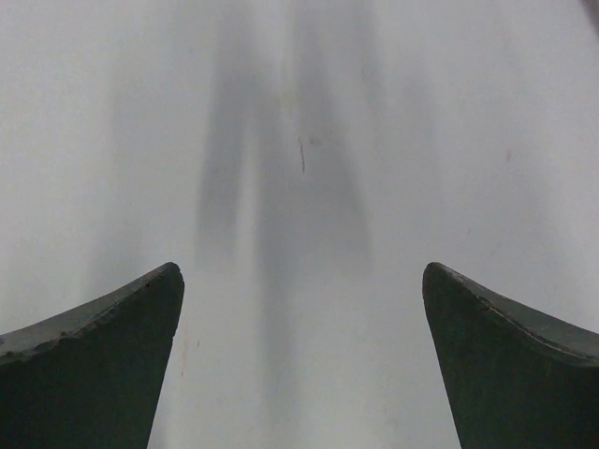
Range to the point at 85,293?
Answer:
22.9 cm
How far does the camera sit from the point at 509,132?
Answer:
27.9 cm
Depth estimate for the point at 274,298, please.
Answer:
22.9 cm
